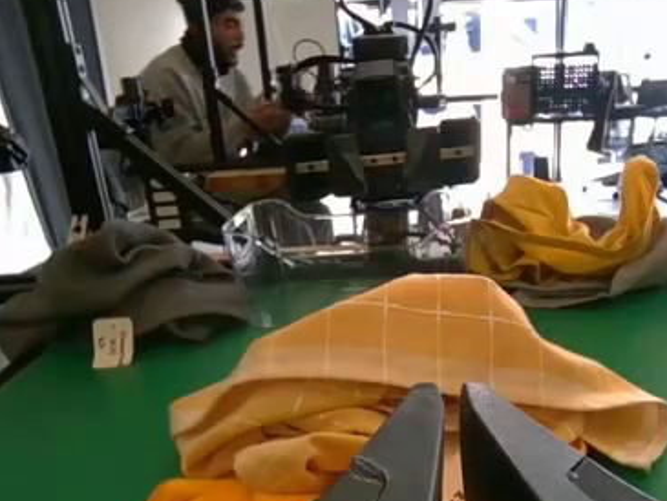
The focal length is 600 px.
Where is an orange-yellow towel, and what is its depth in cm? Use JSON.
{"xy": [536, 245], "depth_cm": 67.1}
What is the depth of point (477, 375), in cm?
34.7
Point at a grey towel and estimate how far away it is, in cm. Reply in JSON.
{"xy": [134, 273], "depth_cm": 60.2}
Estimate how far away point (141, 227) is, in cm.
64.5
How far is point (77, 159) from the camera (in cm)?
71.0
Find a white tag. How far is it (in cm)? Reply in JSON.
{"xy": [112, 331], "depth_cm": 58.7}
